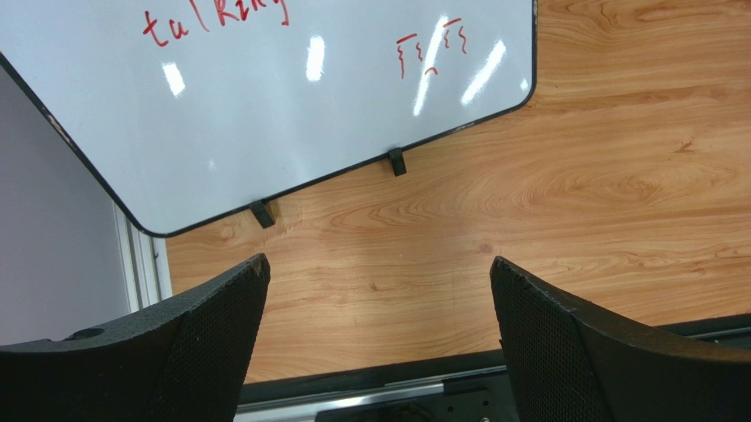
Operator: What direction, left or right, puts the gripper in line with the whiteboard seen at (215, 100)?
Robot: left
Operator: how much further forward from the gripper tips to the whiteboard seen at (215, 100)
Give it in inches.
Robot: 8
